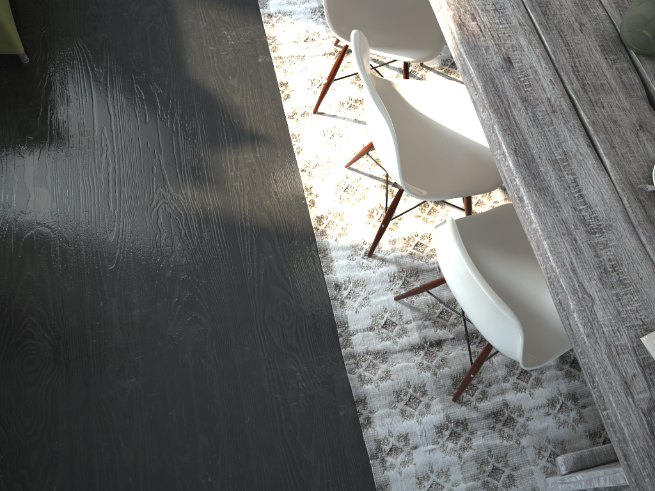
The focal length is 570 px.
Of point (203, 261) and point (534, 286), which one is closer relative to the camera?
point (534, 286)

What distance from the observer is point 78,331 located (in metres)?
1.86

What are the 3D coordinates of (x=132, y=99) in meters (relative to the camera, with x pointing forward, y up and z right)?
(2.28, 0.59, -0.78)

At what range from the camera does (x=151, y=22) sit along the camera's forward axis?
2.47m

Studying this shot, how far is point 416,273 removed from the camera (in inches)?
80.3

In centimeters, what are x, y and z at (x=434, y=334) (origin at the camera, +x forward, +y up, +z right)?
(195, -31, 37)

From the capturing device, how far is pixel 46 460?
5.54ft

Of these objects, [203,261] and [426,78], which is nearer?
[203,261]

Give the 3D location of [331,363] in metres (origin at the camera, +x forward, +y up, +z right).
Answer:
(1.88, -0.39, 0.01)

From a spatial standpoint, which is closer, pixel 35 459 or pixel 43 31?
pixel 35 459

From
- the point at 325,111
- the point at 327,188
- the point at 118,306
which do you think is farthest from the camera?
the point at 325,111

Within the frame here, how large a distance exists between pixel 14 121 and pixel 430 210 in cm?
164

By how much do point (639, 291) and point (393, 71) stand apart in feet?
5.07

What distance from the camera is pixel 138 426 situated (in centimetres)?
175

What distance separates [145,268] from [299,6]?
140 cm

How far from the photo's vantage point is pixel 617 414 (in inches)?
43.1

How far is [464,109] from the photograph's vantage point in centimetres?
186

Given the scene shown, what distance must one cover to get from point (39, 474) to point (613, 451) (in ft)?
5.53

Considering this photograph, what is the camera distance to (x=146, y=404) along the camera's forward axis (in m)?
1.78

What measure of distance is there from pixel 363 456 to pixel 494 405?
464mm

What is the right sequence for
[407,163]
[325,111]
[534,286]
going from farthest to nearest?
[325,111], [407,163], [534,286]

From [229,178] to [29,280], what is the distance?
0.78 metres

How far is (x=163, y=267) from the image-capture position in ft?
6.50
